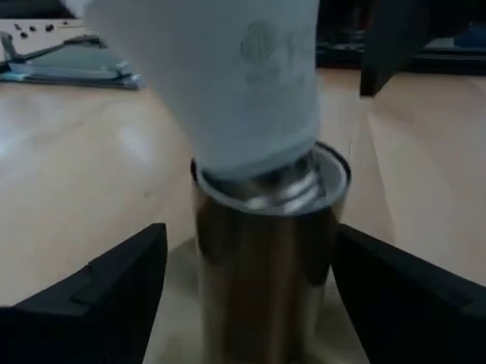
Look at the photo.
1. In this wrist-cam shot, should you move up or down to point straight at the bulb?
up
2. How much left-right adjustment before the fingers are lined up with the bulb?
1.0 centimetres to the left
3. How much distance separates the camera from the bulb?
5.9 centimetres
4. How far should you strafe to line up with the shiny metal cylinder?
0.2 centimetres to the right
